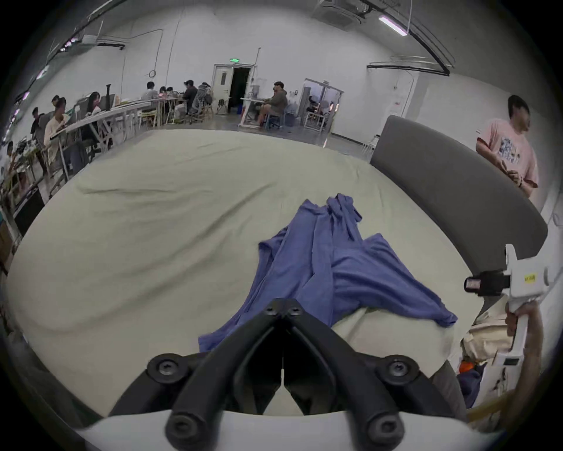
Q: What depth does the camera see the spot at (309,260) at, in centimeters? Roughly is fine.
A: 32 cm
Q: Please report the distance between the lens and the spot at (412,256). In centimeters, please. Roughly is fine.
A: 43 cm
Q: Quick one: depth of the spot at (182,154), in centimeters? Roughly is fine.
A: 62 cm
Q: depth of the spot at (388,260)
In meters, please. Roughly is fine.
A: 0.35 m
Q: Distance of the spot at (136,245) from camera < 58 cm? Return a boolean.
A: True
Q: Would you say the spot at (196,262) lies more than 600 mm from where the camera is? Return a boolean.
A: False
